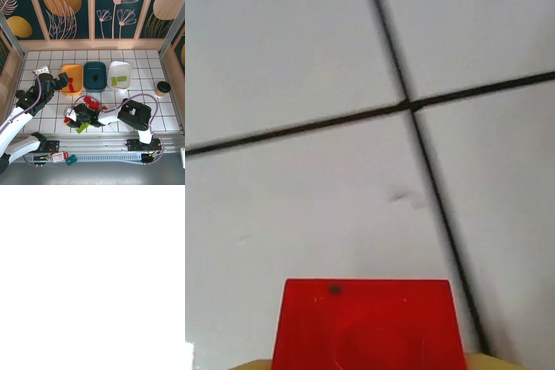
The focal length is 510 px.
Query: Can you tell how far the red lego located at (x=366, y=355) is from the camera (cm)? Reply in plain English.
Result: The red lego located at (x=366, y=355) sits about 8.2 centimeters away.
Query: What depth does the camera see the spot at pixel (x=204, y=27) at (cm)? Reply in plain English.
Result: I'd say 18.0 centimeters.
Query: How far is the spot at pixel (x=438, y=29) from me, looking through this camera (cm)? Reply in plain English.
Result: The depth is 17.2 centimeters.
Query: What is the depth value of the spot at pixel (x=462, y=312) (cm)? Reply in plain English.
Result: That's 12.6 centimeters.
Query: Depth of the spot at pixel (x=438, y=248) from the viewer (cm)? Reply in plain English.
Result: Estimated at 13.4 centimeters.
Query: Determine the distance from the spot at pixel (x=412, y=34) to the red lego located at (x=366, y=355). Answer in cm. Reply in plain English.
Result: Around 11.9 centimeters.
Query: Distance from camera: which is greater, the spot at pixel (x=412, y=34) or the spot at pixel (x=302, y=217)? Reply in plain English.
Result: That would be the spot at pixel (x=412, y=34).
